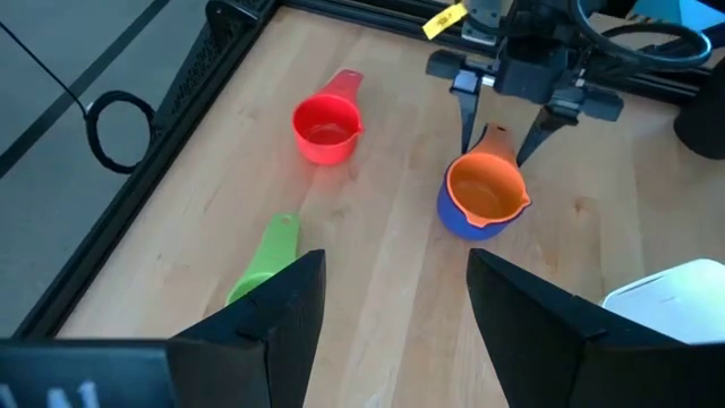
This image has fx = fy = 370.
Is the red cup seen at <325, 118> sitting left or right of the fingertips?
Going by the photo, left.
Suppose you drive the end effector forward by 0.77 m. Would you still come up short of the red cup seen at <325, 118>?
nope
